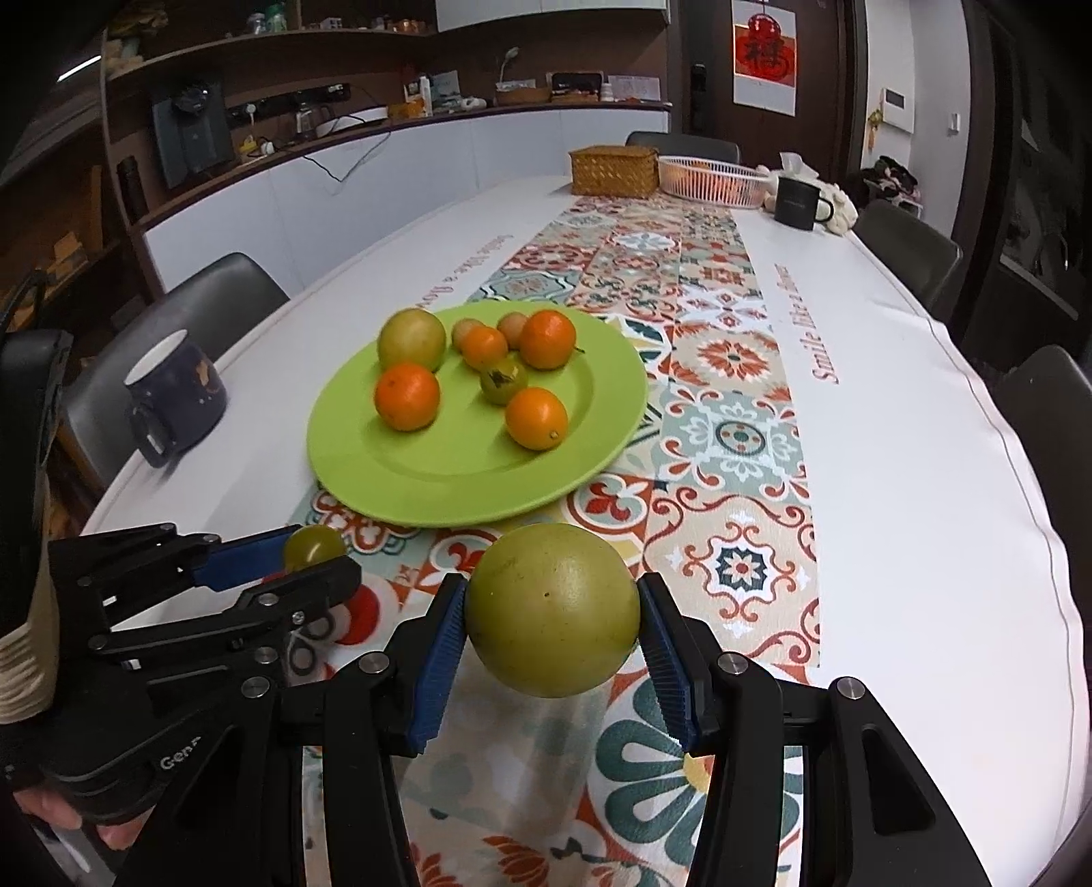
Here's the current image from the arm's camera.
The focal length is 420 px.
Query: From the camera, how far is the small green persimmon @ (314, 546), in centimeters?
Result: roughly 14.0 cm
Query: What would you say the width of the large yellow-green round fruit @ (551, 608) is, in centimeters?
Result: roughly 4.5 cm
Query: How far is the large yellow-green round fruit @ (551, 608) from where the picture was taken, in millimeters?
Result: roughly 92 mm
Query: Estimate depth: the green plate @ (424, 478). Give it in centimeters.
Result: roughly 21.4 cm
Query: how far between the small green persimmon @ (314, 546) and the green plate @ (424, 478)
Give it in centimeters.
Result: roughly 8.1 cm
